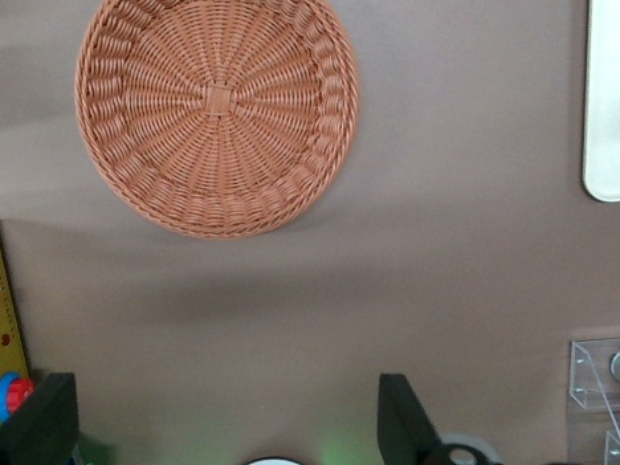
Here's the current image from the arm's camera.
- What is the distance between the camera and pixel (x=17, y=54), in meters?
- 0.540 m or so.
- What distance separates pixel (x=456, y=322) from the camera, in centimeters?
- Around 66.0 cm.
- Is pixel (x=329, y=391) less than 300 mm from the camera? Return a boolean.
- False
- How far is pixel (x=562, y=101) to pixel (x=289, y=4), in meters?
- About 0.323 m.
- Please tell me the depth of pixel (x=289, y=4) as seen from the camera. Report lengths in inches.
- Close to 20.3 in.
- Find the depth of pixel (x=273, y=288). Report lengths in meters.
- 0.633 m.
